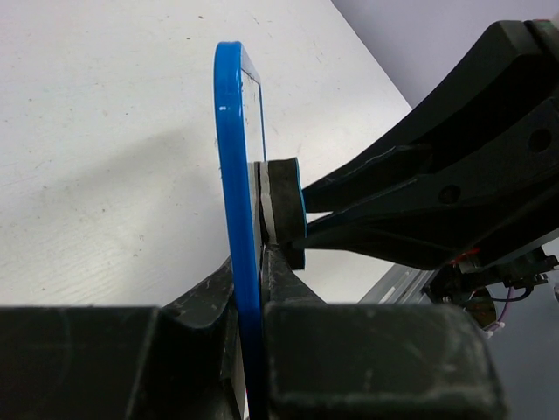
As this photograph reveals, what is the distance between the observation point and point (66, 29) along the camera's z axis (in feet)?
1.316

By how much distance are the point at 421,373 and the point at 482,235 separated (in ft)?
0.456

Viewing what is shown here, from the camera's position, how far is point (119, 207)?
34.6 centimetres

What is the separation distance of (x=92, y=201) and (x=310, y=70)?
1.462ft

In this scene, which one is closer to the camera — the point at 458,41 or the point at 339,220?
the point at 339,220

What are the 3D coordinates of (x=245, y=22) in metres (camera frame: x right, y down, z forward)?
(-0.046, -0.325, 0.580)

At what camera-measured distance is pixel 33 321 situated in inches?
1.30

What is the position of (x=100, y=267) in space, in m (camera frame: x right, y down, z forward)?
(-0.159, 0.050, 0.315)

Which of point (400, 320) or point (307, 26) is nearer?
point (400, 320)

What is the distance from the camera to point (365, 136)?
612mm

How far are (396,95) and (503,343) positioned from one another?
514 mm

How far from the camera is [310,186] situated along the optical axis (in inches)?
6.97

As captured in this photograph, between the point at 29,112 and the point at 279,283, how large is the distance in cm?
36.7

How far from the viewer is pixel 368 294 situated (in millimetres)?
464

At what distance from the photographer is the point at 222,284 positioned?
9.6 cm

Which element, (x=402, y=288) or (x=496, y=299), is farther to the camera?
(x=496, y=299)

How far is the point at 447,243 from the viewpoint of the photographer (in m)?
0.163
